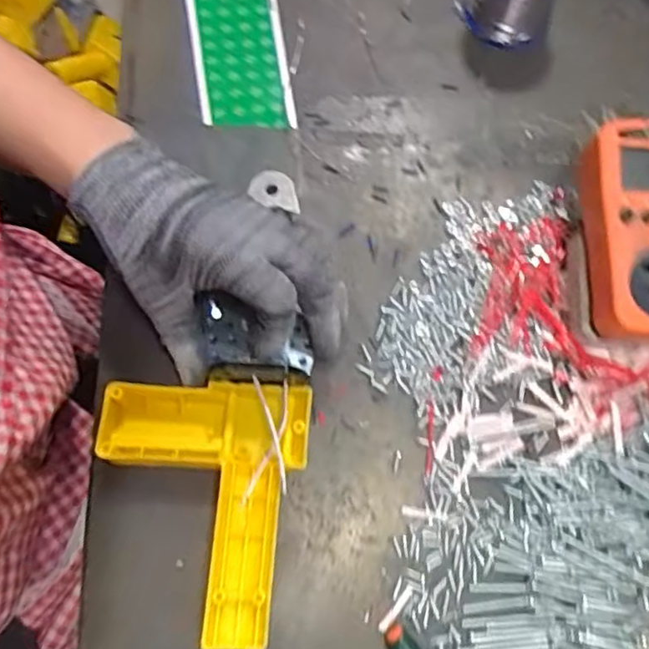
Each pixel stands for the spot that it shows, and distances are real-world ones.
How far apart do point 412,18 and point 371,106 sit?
0.266 ft

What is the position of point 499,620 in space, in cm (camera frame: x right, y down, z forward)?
(10.6, 17.9, 36.4)

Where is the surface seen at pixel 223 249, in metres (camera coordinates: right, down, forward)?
(-0.049, -0.037, 0.334)

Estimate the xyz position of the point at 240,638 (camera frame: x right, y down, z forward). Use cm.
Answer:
(-4.3, 16.5, 33.1)

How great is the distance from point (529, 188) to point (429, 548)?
25.6 centimetres

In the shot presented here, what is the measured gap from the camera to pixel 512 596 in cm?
36.7

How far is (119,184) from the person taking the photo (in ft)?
1.16

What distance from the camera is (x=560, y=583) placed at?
364 millimetres

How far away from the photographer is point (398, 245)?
0.43m

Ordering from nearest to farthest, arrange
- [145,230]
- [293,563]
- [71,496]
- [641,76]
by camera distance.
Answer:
[145,230], [293,563], [71,496], [641,76]

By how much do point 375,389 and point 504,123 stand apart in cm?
21.9

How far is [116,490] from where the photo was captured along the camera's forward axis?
39.2cm

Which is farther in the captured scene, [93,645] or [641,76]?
[641,76]

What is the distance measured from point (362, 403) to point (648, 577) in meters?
0.20

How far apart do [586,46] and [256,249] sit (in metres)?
0.33

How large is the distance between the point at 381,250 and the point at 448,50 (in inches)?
6.65

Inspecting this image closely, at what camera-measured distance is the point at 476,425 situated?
1.294ft

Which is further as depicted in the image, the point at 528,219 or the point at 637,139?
the point at 528,219

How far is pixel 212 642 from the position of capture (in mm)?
328

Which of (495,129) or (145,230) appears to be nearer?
(145,230)

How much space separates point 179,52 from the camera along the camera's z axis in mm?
470

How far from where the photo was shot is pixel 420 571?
374 mm

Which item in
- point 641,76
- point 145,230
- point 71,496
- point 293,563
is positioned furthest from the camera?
point 641,76
